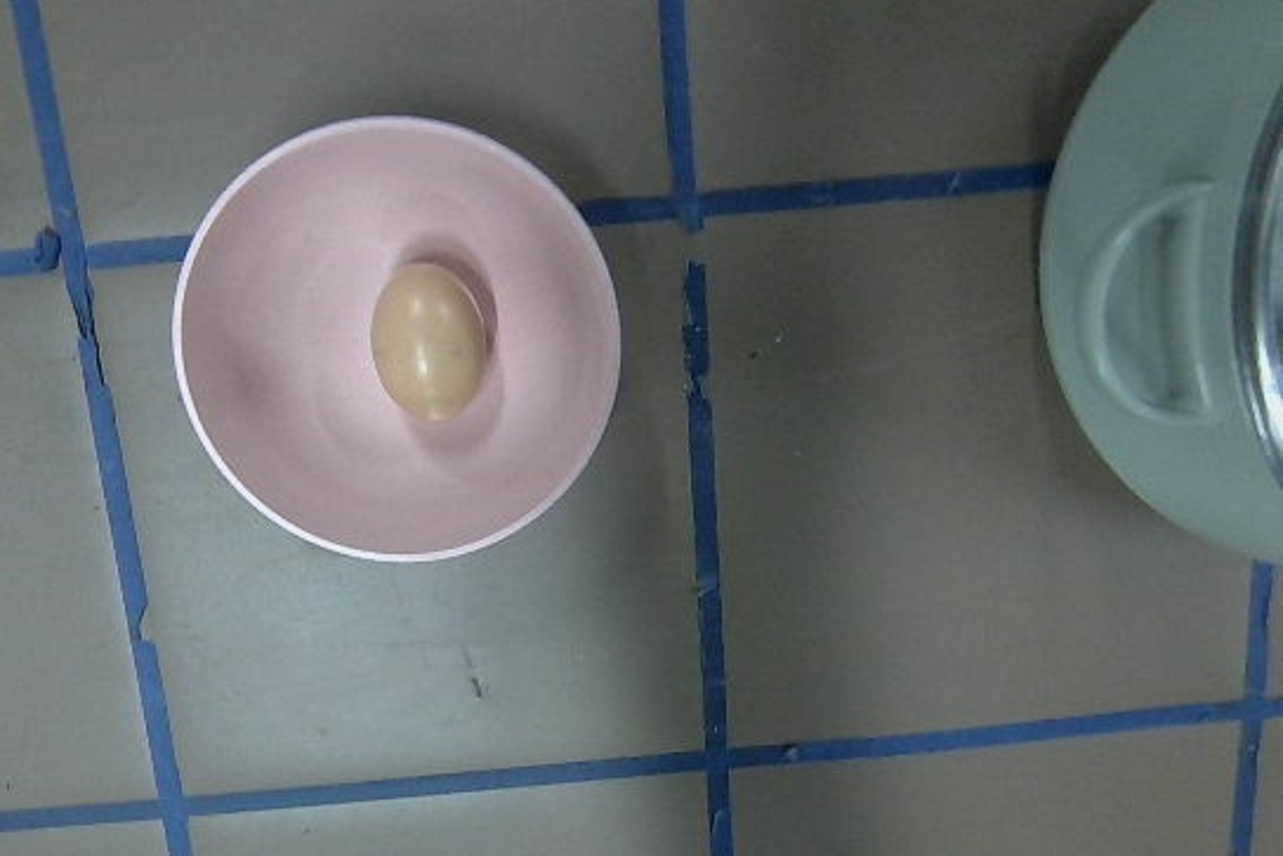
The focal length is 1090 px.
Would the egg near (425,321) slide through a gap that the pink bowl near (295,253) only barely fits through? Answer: Yes.
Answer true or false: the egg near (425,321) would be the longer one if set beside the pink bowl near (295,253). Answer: False.
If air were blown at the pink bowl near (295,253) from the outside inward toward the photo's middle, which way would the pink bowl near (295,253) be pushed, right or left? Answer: Right.
